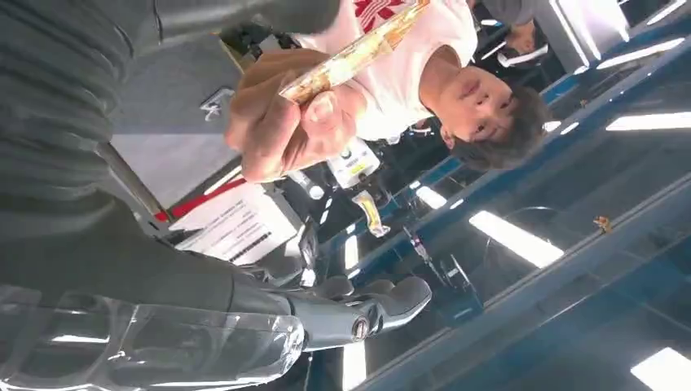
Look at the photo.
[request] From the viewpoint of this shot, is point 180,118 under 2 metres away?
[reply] Nope
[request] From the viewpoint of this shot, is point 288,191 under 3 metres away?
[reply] Nope
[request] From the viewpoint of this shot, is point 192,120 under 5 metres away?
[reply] Yep
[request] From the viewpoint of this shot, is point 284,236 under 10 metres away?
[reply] Yep
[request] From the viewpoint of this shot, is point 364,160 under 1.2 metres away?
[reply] Nope
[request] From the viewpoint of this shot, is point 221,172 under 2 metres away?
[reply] Nope
